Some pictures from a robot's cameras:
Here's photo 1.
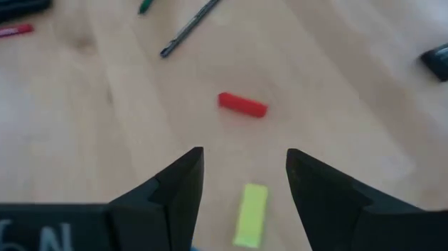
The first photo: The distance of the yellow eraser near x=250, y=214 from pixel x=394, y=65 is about 0.225 meters.
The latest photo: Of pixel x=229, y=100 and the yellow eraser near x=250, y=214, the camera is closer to the yellow eraser near x=250, y=214.
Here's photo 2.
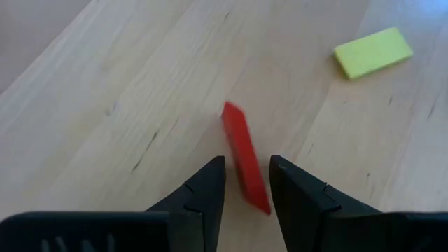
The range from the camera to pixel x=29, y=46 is 0.112 meters.
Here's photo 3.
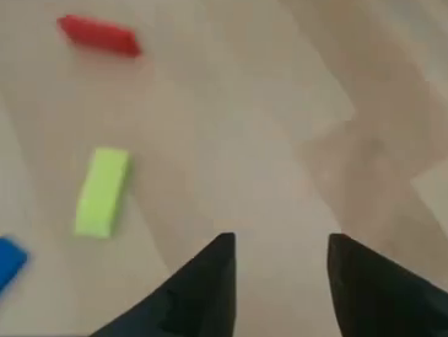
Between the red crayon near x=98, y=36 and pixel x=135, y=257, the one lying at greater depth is the red crayon near x=98, y=36.
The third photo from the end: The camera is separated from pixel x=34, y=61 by 0.274 meters.
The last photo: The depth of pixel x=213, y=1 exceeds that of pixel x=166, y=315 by 0.208 meters.
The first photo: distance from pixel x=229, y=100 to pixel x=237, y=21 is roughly 0.118 meters
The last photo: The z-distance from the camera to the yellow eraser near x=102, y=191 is 0.226 meters.
